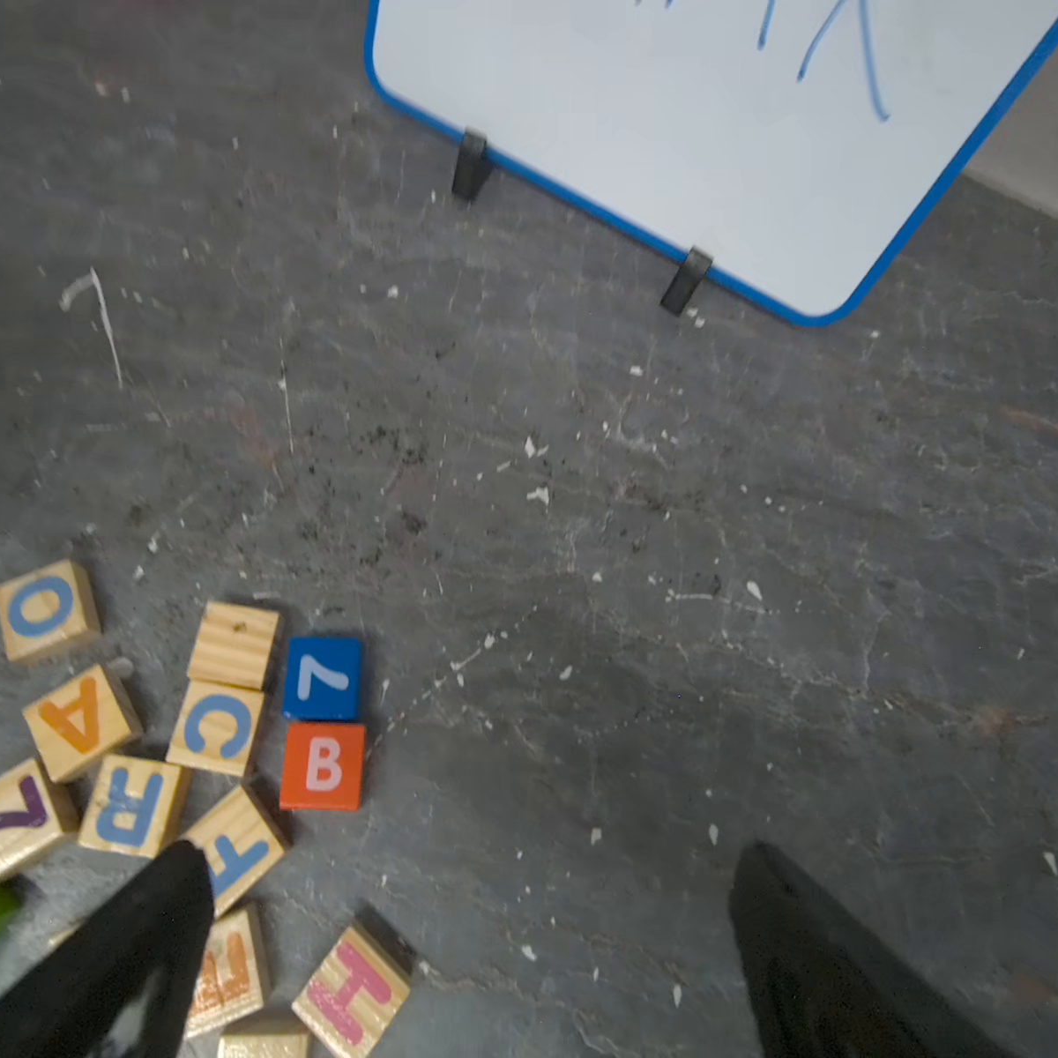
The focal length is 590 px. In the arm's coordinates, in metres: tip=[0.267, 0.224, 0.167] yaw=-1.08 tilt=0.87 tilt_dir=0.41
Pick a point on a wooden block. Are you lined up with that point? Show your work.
Wooden block: pixel (46, 604)
Where the gripper would land, going straight down: (446, 825)
Gap right in the image ~ -0.165 m
Gap up in the image ~ 0.076 m
Image right, in the arm's axes = (cos(yaw), sin(yaw)) = (cos(-1.08), sin(-1.08)) = (0.471, -0.882)
Image up, in the arm's axes = (-sin(yaw), cos(yaw)) = (0.882, 0.471)
Move = gap right * image right + gap up * image up = -0.165 * (0.471, -0.882) + 0.076 * (0.882, 0.471) = (-0.011, 0.181) m
New position = tip + move = (0.267, 0.224) + (-0.011, 0.181) = (0.256, 0.405) m
Distance to move = sqrt((-0.011)**2 + 0.181**2) = 0.181 m
Lined up (within 0.02 m)? 0.181 >= 0.02, so no
